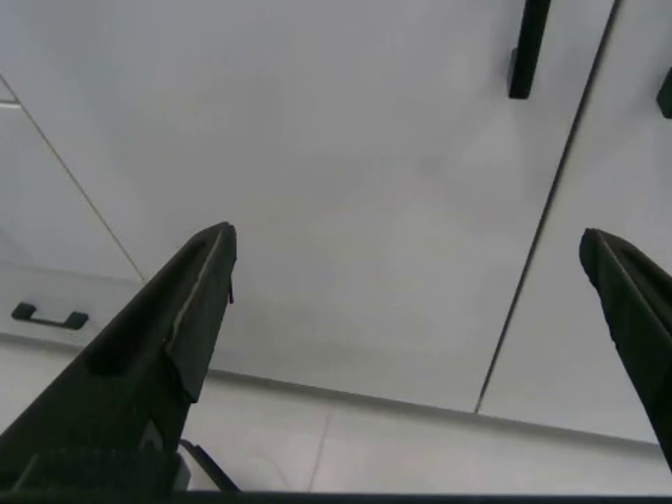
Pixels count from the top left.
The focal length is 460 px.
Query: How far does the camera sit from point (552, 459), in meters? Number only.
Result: 0.595
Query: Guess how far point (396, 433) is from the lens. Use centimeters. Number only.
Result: 65.9
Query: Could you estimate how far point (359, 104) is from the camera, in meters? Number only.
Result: 0.287
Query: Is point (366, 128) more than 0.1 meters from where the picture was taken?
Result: Yep
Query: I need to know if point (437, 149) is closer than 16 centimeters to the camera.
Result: Nope
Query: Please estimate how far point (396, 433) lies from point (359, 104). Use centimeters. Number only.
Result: 52.0
